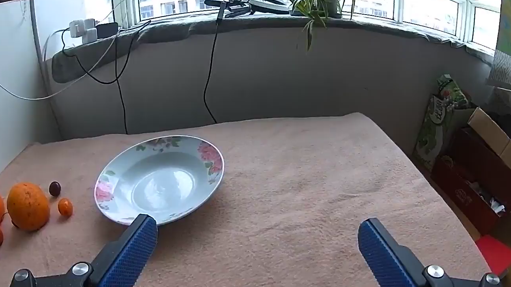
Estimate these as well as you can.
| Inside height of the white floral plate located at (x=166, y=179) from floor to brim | 1 inch |
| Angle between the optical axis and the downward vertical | 59 deg |
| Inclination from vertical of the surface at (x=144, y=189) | 87 deg |
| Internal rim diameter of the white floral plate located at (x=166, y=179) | 6 inches |
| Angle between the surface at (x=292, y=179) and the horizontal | 0 deg |
